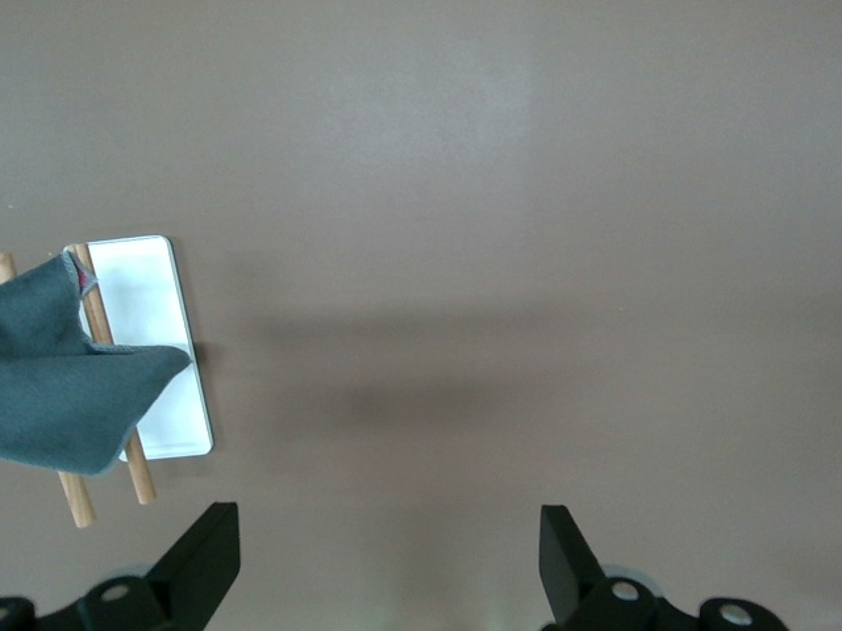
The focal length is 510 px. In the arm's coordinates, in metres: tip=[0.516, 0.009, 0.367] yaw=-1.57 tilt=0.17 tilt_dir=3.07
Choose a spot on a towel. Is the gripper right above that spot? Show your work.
Towel: at (66, 381)
Where the gripper would land: (418, 290)
Offset right in the picture ≈ -0.252 m
Offset up in the picture ≈ -0.028 m
Picture right, in the arm's axes = (cos(yaw), sin(yaw)) = (cos(-1.57), sin(-1.57)) = (0.001, -1.000)
Picture up, in the arm's axes = (-sin(yaw), cos(yaw)) = (1.000, 0.001)
Move = offset right · picture right + offset up · picture up = -0.252 · (0.001, -1.000) + (-0.028) · (1.000, 0.001) = (-0.028, 0.252) m
New position = tip + move = (0.516, 0.009) + (-0.028, 0.252) = (0.488, 0.261) m
Length of the move = √((-0.028)² + 0.252²) = 0.254 m
Lined up (within 0.02 m)? 0.254 ≥ 0.02, so no
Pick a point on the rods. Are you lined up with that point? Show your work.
Rods: at (140, 480)
Where the gripper would land: (418, 290)
Offset right in the picture ≈ -0.257 m
Offset up in the picture ≈ -0.151 m
Picture right, in the arm's axes = (cos(yaw), sin(yaw)) = (cos(-1.57), sin(-1.57)) = (0.001, -1.000)
Picture up, in the arm's axes = (-sin(yaw), cos(yaw)) = (1.000, 0.001)
Move = offset right · picture right + offset up · picture up = -0.257 · (0.001, -1.000) + (-0.151) · (1.000, 0.001) = (-0.151, 0.257) m
New position = tip + move = (0.516, 0.009) + (-0.151, 0.257) = (0.365, 0.266) m
Length of the move = √((-0.151)² + 0.257²) = 0.298 m
Lined up (within 0.02 m)? 0.298 ≥ 0.02, so no
